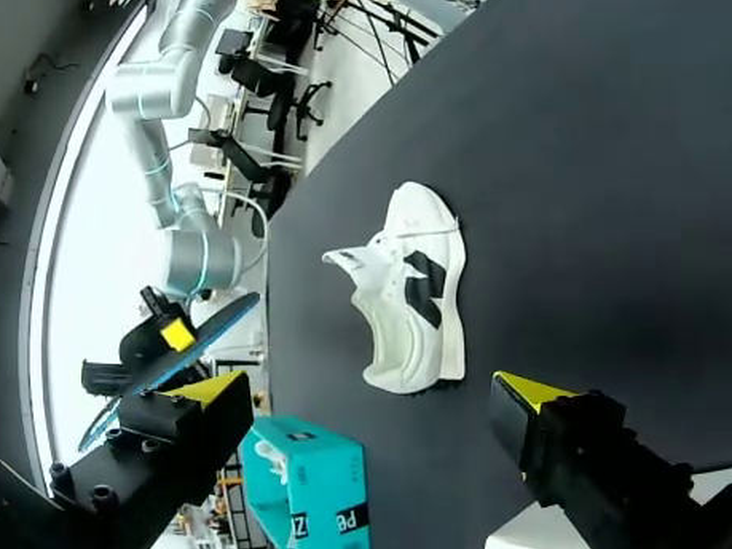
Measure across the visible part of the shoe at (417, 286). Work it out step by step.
Physical span ≈ 14.5 cm
Opposite edges: (356, 307), (461, 272)
Span in the image = √((461 - 356)² + (307 - 272)²) = 111 px
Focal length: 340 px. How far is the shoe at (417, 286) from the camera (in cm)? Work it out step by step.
Depth = focal length × physical span / span in the image = 340 × 14.5 / 111 = 44.4 cm
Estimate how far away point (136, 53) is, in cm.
307.1
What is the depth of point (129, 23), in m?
2.563
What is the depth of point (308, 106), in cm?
345.1
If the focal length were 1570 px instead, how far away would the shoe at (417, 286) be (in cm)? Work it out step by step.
Depth = focal length × physical span / span in the image = 1570 × 14.5 / 111 = 205.1 cm
